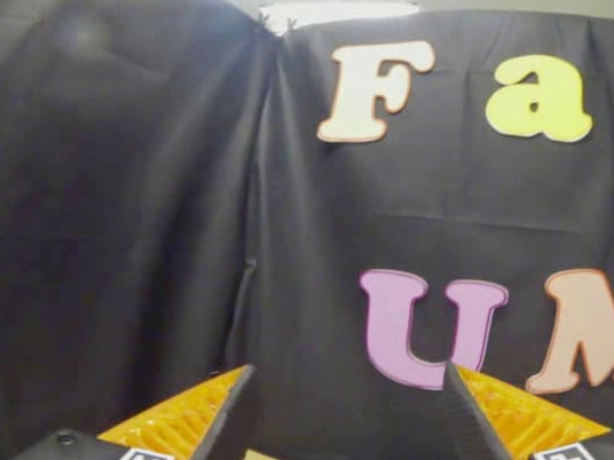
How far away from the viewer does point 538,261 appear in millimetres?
653

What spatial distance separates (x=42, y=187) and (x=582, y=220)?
1.02m

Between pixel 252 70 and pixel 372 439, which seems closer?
pixel 372 439

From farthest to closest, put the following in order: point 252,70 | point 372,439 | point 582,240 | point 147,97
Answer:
point 252,70, point 372,439, point 147,97, point 582,240

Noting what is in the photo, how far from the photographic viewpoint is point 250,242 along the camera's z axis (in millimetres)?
1002

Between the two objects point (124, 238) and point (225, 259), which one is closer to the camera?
point (124, 238)

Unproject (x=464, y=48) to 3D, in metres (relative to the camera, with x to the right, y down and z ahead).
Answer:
(0.393, -0.547, 0.807)

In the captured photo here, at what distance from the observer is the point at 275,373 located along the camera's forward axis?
936 mm

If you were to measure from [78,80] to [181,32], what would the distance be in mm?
324

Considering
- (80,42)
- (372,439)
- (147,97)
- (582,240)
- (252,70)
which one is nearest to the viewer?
(80,42)

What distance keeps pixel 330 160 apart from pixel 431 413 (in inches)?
30.16

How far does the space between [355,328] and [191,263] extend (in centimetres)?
42.8

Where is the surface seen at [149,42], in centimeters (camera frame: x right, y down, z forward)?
(-36.4, -46.0, 67.5)

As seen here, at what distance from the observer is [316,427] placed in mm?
880

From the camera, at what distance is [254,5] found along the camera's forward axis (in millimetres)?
2611

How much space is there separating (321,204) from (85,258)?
57.1cm

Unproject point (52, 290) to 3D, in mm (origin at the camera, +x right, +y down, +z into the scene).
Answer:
(-457, 122, 544)

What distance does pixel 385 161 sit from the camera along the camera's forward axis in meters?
0.86

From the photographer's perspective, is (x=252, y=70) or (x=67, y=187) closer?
(x=67, y=187)

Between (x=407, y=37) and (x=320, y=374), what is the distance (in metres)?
1.07

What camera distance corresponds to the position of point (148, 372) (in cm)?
75.1

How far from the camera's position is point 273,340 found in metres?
0.95

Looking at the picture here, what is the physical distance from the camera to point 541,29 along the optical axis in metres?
0.72
